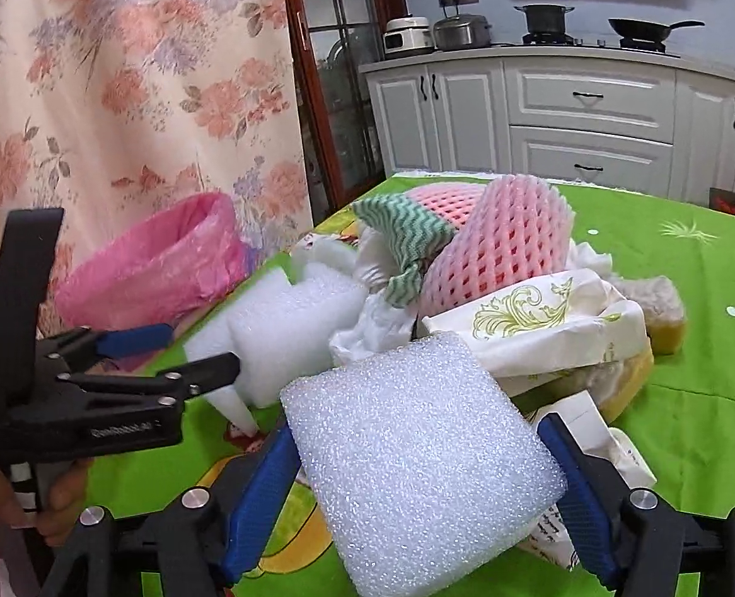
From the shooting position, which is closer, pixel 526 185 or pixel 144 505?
pixel 526 185

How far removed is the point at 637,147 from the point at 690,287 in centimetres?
141.8

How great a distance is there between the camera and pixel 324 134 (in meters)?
1.964

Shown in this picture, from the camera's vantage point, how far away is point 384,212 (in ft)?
0.756

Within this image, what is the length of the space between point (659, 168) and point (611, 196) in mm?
1268

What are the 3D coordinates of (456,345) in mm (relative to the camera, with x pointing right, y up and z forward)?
(27, -15, 118)

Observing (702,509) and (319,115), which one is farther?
(319,115)

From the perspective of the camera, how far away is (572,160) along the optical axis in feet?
4.720

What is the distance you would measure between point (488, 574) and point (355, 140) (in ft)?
7.697

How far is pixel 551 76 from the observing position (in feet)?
4.218

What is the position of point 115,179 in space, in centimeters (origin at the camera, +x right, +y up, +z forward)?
(-41.7, 19.8, 51.8)

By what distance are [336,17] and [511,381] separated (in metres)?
2.373

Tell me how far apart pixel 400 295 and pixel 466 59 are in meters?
1.706

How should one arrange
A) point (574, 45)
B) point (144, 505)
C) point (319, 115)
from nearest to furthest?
point (144, 505)
point (574, 45)
point (319, 115)

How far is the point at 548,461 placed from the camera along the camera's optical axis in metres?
0.084

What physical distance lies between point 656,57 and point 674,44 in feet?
1.672

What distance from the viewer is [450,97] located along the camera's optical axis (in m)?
1.636

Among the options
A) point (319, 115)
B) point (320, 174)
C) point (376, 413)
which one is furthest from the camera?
point (320, 174)

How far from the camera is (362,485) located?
8.3 centimetres

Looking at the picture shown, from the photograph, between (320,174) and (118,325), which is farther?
(320,174)

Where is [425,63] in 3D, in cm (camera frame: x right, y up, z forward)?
(24.0, 113.0, 160.3)

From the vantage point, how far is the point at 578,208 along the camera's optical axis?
36.9 centimetres

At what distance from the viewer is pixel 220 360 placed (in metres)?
0.196
